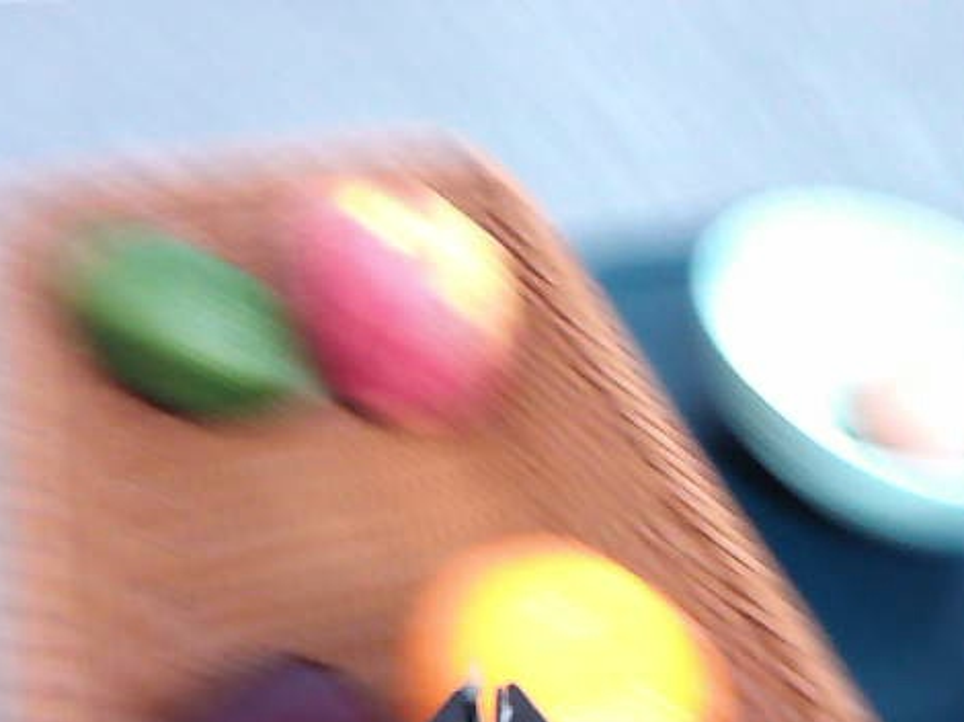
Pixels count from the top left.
Which half of the photo could you skip when looking for the part of the basket at (156, 548), right or left?
(A) left (B) right
B
If a grasp were aimed at the exact centre of this view, on which side of the basket at (156, 548) would the gripper close, left or right?
(A) left (B) right
B
